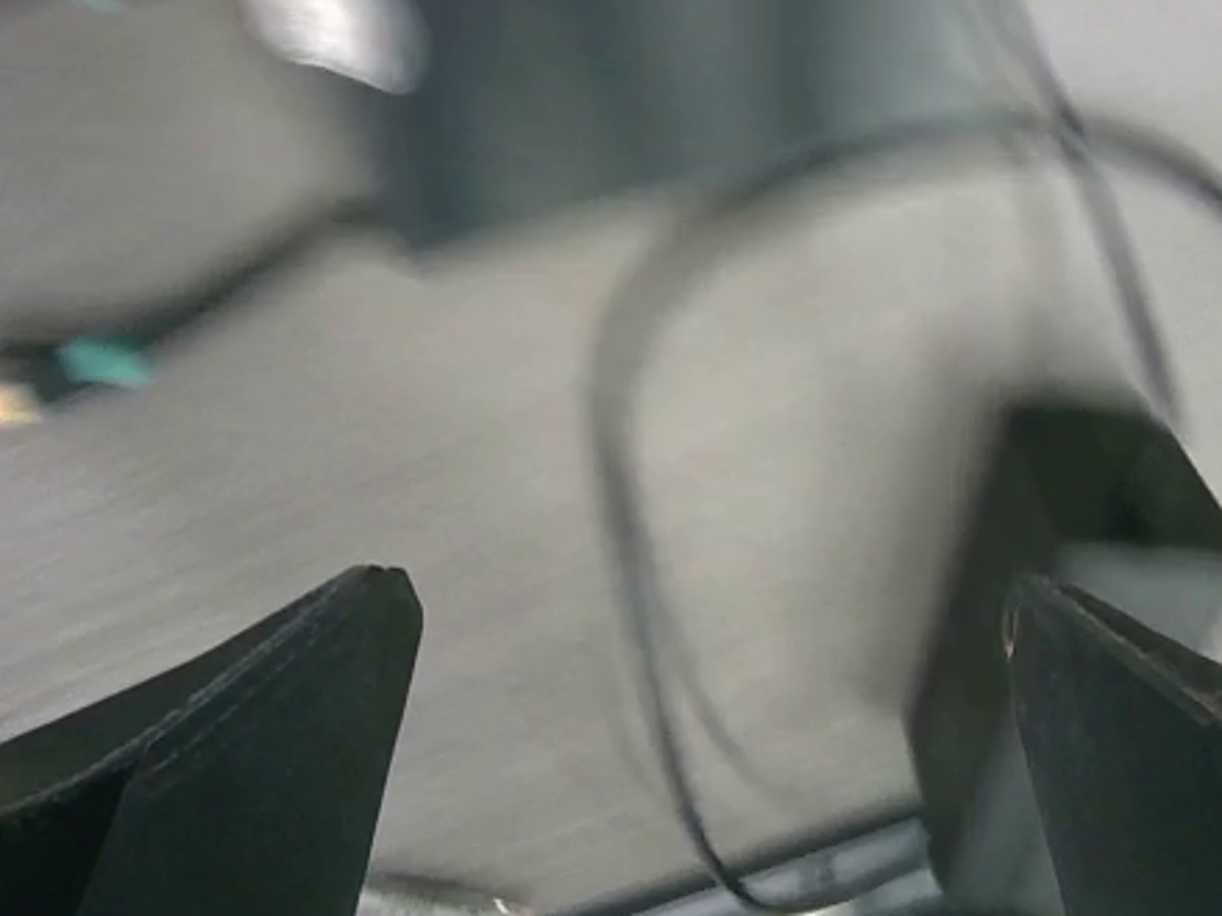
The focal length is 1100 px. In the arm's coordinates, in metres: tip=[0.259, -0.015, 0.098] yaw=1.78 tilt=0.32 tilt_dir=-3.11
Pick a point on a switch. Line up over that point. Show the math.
Switch: at (647, 29)
Going straight down, the gripper lands at: (682, 312)
Gap right in the image ~ -0.005 m
Gap up in the image ~ 0.062 m
Image right, in the arm's axes = (cos(yaw), sin(yaw)) = (cos(1.78), sin(1.78)) = (-0.208, 0.978)
Image up, in the arm's axes = (-sin(yaw), cos(yaw)) = (-0.978, -0.208)
Move = gap right * image right + gap up * image up = -0.005 * (-0.208, 0.978) + 0.062 * (-0.978, -0.208) = (-0.060, -0.018) m
New position = tip + move = (0.259, -0.015) + (-0.060, -0.018) = (0.199, -0.033) m
Distance to move = sqrt((-0.060)**2 + (-0.018)**2) = 0.063 m
Lined up to begin with (within 0.02 m)? 0.063 >= 0.02, so no
